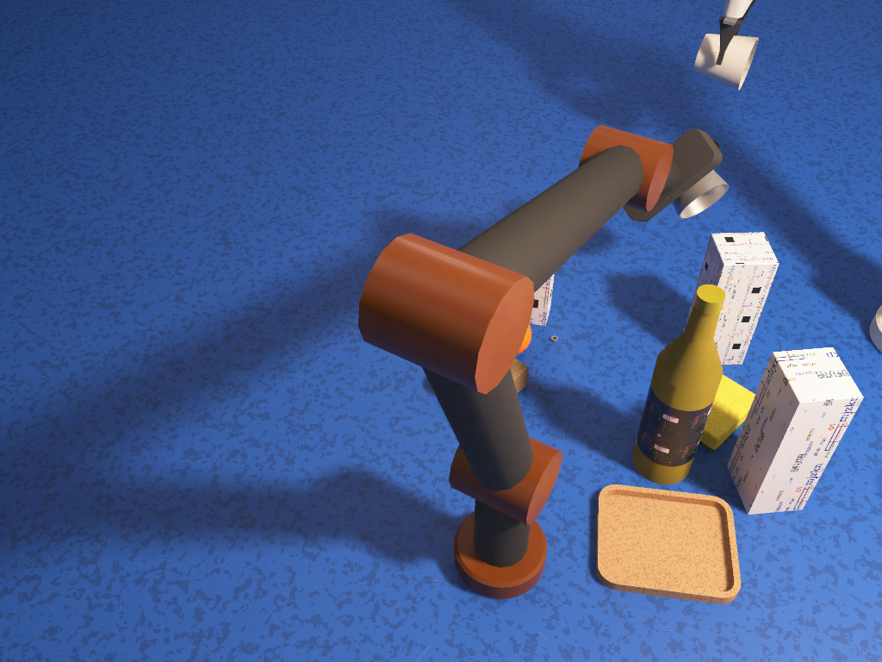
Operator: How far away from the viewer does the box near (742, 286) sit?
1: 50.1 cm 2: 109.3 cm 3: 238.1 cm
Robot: 2
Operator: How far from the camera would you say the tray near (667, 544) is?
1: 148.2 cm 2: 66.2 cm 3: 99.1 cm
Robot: 3
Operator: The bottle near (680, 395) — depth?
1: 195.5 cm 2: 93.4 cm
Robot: 2
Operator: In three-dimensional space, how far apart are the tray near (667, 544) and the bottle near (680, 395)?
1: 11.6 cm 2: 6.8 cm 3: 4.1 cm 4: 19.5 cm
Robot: 4
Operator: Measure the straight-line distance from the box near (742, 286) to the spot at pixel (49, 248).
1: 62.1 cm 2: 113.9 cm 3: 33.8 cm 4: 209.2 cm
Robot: 2
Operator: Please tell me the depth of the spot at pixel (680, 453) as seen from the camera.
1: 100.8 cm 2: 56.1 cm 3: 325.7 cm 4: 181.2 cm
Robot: 1
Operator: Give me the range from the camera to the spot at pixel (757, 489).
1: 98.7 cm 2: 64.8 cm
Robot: 1
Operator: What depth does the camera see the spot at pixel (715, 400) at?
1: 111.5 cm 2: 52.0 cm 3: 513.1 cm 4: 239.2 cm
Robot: 1
